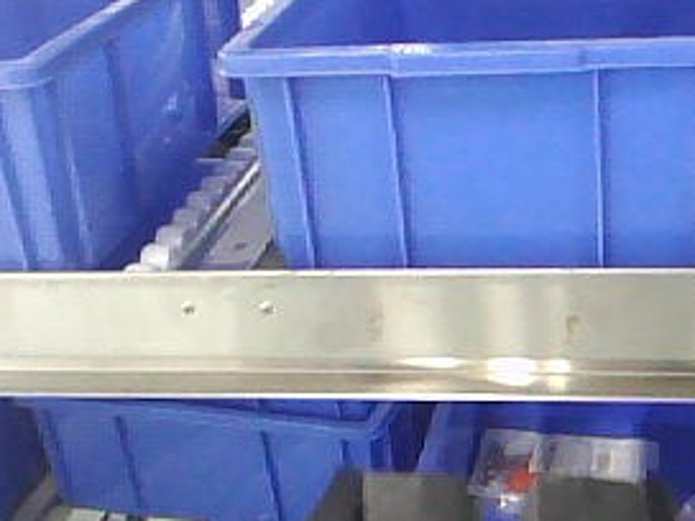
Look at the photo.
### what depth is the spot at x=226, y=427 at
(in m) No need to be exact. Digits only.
1.33

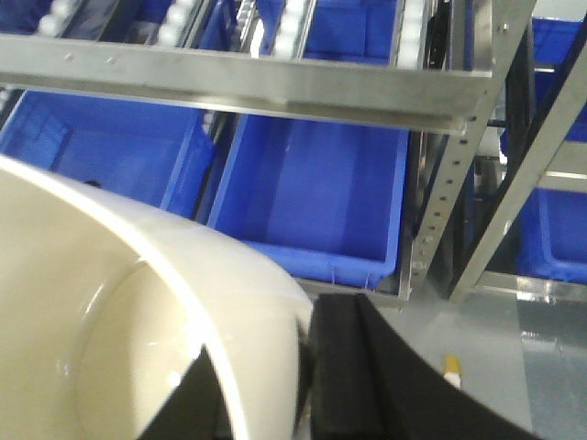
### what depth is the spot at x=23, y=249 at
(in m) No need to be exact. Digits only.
0.16

